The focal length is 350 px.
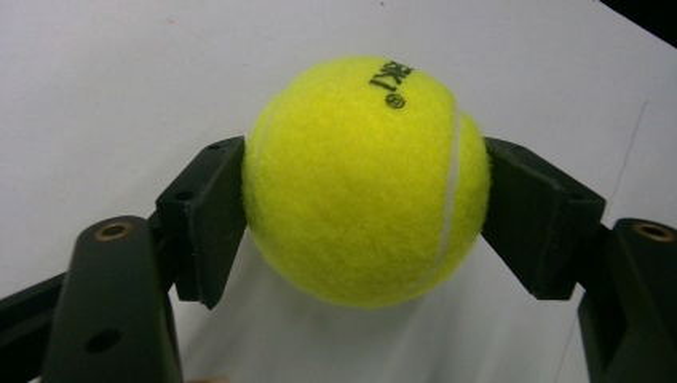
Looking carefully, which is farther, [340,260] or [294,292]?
[294,292]

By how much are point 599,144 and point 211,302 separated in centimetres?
19.7

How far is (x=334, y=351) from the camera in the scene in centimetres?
11.6

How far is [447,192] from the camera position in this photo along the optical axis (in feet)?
0.215

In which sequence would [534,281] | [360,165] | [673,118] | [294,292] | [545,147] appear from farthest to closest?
[673,118], [545,147], [294,292], [534,281], [360,165]

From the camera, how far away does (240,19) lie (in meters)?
0.162

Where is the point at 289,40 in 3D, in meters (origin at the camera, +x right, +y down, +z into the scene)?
(-0.023, -0.071, 0.162)

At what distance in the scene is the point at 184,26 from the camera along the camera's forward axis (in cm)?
15.4

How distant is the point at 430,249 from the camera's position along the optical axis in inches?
2.62

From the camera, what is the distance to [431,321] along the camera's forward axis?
0.126 meters

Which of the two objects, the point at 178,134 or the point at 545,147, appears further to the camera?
the point at 545,147

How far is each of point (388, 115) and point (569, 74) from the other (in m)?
0.185

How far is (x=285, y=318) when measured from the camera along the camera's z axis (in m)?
0.116

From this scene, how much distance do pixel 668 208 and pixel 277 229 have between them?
203 millimetres

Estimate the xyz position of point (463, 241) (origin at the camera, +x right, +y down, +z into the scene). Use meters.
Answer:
(0.027, 0.011, 0.075)

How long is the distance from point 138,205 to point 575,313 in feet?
0.568

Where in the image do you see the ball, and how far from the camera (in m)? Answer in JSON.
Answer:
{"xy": [363, 179], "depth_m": 0.061}

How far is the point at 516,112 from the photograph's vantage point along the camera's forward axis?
174 mm
